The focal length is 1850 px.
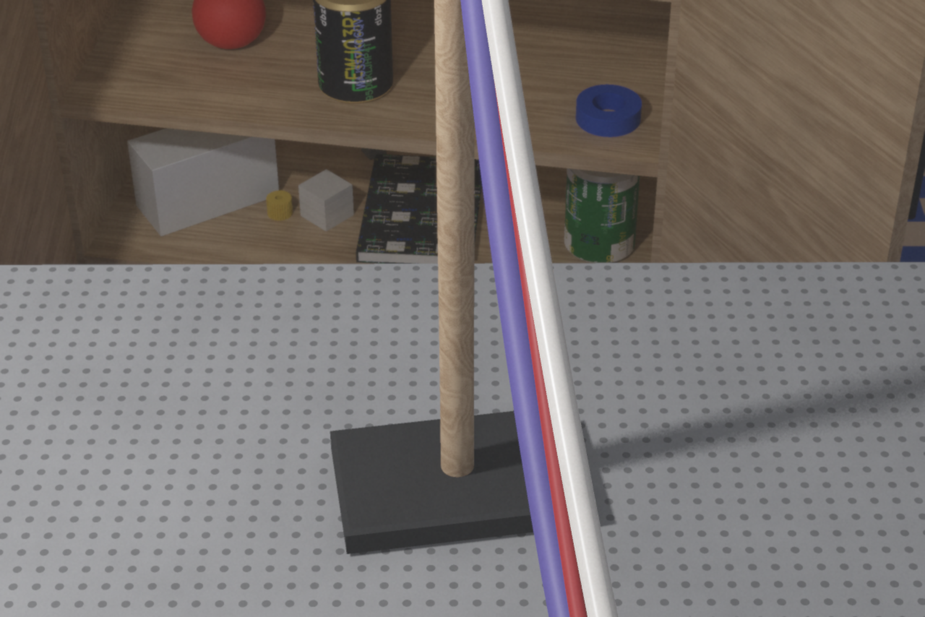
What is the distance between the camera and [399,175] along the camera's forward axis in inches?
79.08

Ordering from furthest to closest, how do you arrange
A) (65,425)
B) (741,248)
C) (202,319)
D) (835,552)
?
(741,248)
(202,319)
(65,425)
(835,552)

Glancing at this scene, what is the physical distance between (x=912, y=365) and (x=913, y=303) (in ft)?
0.158

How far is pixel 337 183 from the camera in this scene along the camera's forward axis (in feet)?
6.412

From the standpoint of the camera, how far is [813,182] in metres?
1.520

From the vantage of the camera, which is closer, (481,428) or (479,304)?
(481,428)

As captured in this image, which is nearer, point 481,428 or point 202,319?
point 481,428

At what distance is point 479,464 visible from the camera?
0.815 metres

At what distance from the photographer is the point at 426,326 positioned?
911 millimetres

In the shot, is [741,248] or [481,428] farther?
[741,248]

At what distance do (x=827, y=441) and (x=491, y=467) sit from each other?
0.519 feet

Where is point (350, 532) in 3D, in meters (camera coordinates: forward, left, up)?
(0.785, 0.047, -0.095)

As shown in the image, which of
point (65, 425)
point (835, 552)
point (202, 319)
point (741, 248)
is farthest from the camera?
point (741, 248)

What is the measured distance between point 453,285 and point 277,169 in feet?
4.352

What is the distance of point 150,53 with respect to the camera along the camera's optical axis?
187.7 cm

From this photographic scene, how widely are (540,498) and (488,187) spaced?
10.3 centimetres

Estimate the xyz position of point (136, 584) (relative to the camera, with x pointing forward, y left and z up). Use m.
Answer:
(0.782, 0.138, -0.117)

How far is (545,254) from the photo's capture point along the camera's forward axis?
0.538m

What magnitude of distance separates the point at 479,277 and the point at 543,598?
0.217 meters

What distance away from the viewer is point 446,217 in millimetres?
720

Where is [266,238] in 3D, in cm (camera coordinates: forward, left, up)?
(194.8, 20.6, 7.4)

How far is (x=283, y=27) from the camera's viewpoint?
191.5 centimetres

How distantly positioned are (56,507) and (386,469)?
0.147 meters
